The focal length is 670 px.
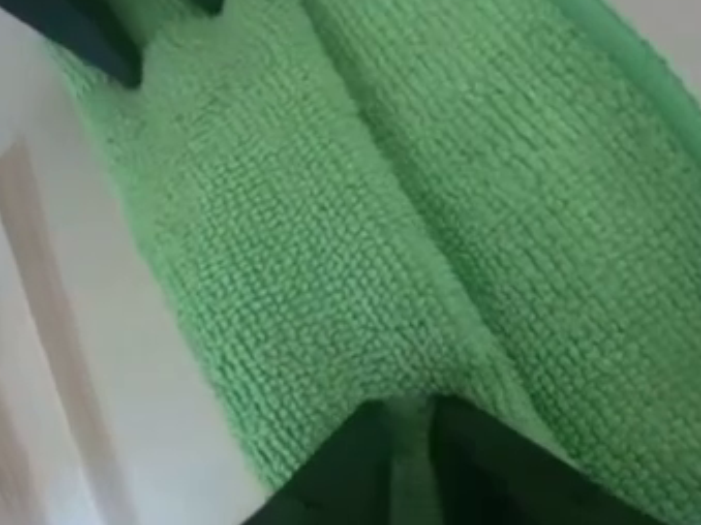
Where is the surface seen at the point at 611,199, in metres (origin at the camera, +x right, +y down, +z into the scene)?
(0.038, -0.009, 0.098)

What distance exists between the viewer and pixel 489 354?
10.1 centimetres

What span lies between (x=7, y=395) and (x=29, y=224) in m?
0.037

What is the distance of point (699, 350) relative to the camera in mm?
92

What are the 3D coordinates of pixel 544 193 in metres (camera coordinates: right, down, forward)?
(0.029, -0.010, 0.102)

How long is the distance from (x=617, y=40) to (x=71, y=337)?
0.115 m

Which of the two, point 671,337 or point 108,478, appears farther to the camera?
point 108,478

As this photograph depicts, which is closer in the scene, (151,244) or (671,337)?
(671,337)

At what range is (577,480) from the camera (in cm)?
7.3

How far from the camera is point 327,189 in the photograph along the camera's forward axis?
0.114 metres

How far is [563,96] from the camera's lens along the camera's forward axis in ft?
0.336

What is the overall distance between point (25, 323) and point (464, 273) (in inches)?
3.77

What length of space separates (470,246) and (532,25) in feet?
0.116

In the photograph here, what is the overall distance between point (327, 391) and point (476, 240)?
0.034 meters

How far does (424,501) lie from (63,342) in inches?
3.29

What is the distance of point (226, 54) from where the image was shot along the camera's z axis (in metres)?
0.126

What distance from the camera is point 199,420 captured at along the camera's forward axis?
12.4cm

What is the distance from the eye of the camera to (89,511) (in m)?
0.131

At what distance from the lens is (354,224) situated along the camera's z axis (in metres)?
0.111

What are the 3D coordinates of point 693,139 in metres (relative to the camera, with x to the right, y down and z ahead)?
(0.048, -0.017, 0.095)
